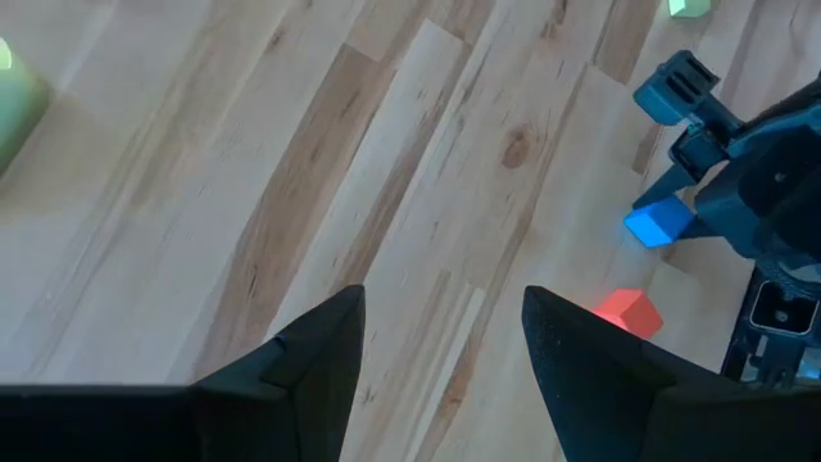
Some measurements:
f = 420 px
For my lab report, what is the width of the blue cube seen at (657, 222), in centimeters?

~4.1 cm

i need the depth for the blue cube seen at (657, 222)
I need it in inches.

~12.2 in

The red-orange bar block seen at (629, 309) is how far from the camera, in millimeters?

~302 mm

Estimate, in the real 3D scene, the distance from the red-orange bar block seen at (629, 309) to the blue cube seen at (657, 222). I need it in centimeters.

~7.0 cm

